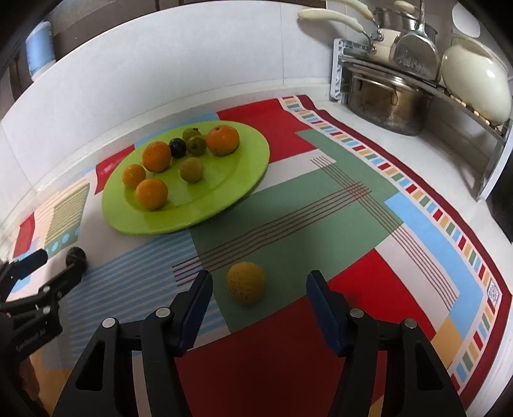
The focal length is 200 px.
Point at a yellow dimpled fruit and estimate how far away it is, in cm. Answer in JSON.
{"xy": [246, 282], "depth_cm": 11.7}
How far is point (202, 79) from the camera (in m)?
0.271
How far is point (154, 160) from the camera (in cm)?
20.7
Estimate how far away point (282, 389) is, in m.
0.088
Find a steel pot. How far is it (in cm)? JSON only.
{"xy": [384, 96], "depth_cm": 25.3}
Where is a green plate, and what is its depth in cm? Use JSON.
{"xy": [128, 221], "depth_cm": 16.2}
